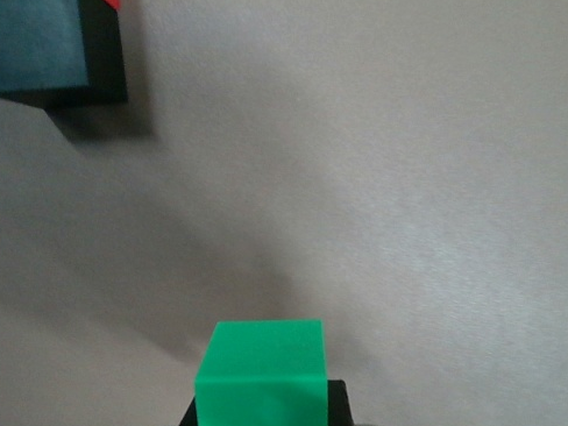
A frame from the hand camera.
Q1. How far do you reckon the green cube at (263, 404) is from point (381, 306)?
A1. around 0.085 m

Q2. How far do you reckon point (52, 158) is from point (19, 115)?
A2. around 0.021 m

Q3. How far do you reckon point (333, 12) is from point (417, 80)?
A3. around 0.042 m

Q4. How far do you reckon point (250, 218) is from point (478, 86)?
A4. around 0.106 m

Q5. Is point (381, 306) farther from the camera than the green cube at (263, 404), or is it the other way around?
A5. point (381, 306)

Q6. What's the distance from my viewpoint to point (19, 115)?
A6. around 0.187 m

